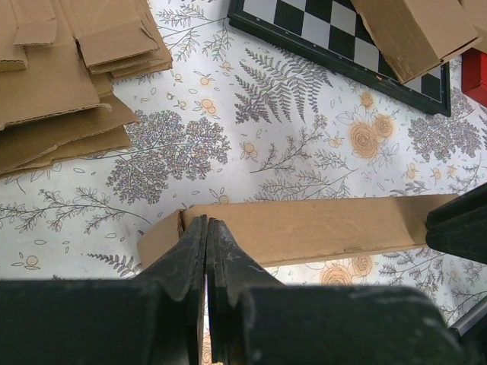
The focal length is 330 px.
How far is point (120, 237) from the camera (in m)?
0.266
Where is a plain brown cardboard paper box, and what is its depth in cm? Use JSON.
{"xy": [311, 231], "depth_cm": 17.1}
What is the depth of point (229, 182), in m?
0.311
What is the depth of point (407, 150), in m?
0.407
